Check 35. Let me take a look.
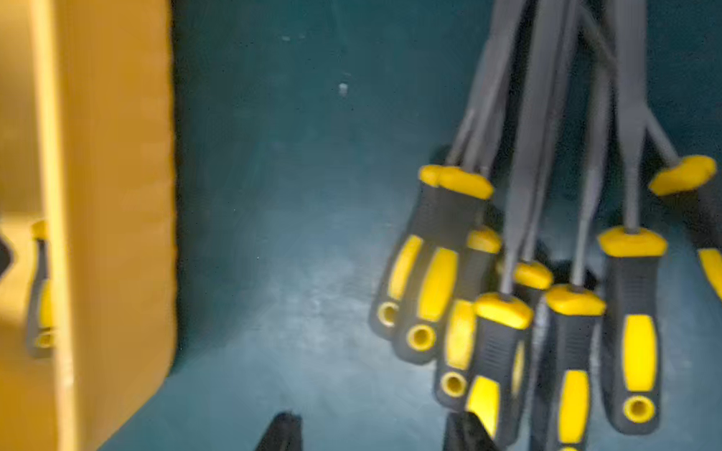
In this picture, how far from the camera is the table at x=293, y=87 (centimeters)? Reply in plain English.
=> The camera sees the table at x=293, y=87 at a depth of 18.4 cm.
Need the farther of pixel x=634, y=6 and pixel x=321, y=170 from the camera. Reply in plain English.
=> Measured from the camera, the farther of pixel x=634, y=6 and pixel x=321, y=170 is pixel x=321, y=170.
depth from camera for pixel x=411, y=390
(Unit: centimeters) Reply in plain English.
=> The distance from the camera to pixel x=411, y=390 comes out to 19.4 cm.
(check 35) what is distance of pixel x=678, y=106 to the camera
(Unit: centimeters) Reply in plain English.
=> The distance between the lens and pixel x=678, y=106 is 14.9 cm.
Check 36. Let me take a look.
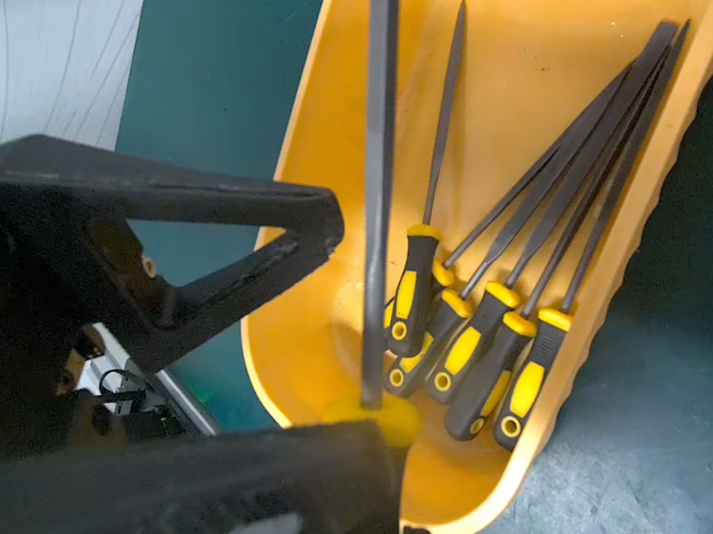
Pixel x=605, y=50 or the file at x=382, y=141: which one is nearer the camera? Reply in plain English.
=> Of the file at x=382, y=141 and pixel x=605, y=50, the one nearer the lens is the file at x=382, y=141.
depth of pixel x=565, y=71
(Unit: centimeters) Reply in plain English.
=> The photo places pixel x=565, y=71 at a depth of 22.1 cm.
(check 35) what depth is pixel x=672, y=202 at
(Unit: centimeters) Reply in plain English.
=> The photo places pixel x=672, y=202 at a depth of 14.8 cm.
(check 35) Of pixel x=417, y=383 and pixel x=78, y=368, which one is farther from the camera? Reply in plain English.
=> Between pixel x=78, y=368 and pixel x=417, y=383, the greater distance from the camera belongs to pixel x=417, y=383.
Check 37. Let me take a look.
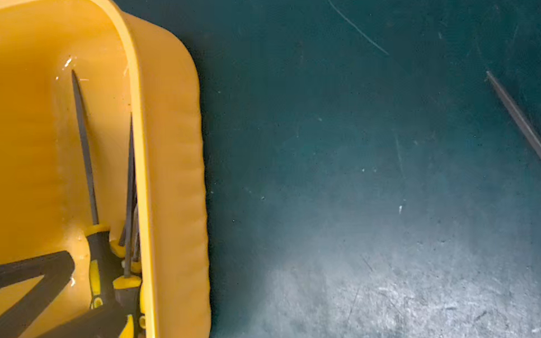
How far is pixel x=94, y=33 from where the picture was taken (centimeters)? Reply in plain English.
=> From the viewpoint of this photo, pixel x=94, y=33 is 27.8 cm away.
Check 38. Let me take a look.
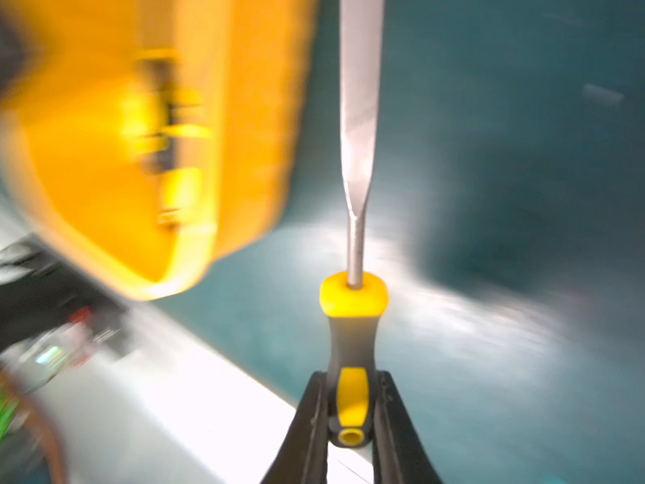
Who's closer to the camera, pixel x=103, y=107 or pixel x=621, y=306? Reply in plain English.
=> In this photo, of pixel x=103, y=107 and pixel x=621, y=306, the one closer to the camera is pixel x=621, y=306.
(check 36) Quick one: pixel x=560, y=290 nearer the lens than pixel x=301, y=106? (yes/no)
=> Yes
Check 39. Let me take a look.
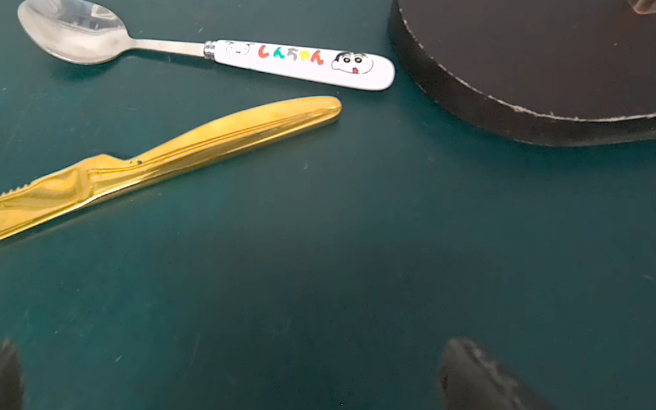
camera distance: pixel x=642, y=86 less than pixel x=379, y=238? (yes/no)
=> No
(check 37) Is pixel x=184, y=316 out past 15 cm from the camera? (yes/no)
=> Yes
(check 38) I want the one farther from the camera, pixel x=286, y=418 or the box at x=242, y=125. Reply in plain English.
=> Of pixel x=286, y=418 and the box at x=242, y=125, the one farther from the camera is pixel x=286, y=418.
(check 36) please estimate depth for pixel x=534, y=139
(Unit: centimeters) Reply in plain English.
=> The photo places pixel x=534, y=139 at a depth of 22.5 cm.
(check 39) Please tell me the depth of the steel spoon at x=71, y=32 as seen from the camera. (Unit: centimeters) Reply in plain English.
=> The distance between the lens and the steel spoon at x=71, y=32 is 19.4 cm.
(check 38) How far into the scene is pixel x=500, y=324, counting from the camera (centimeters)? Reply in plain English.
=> The z-distance from the camera to pixel x=500, y=324 is 12.6 cm.
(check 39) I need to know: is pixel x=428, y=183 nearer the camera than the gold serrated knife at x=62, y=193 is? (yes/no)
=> No
